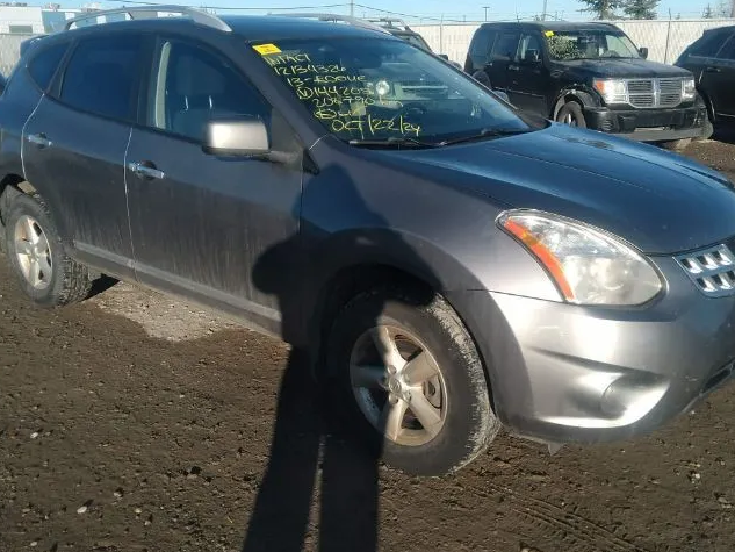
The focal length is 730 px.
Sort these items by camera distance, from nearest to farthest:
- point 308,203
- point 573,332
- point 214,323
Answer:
point 573,332, point 308,203, point 214,323

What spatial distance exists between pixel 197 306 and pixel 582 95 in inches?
291

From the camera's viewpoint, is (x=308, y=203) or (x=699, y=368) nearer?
(x=699, y=368)

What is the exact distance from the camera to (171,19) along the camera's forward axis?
3829 millimetres

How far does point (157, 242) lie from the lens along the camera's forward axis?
3.69m

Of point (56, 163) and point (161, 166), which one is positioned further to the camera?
point (56, 163)

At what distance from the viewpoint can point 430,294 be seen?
106 inches

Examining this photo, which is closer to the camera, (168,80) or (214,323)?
(168,80)

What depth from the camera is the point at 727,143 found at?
37.7 feet

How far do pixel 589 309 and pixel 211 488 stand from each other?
1623 millimetres

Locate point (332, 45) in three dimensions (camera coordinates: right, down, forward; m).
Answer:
(-0.18, -1.17, 3.72)

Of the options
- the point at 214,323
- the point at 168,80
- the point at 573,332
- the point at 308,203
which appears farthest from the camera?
the point at 214,323

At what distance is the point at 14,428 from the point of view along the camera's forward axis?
340 cm

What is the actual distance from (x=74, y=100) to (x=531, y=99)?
7.71m

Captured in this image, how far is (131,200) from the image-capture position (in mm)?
3736

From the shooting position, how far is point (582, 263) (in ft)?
8.04

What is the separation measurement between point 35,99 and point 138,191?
133 centimetres

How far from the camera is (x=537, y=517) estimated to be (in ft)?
9.03

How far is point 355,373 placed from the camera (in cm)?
303

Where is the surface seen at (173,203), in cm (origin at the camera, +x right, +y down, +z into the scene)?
(-92, -34, 351)

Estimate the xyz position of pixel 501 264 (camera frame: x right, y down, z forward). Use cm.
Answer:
(45, -4, 248)

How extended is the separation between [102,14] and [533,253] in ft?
13.4

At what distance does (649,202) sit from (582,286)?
514 mm
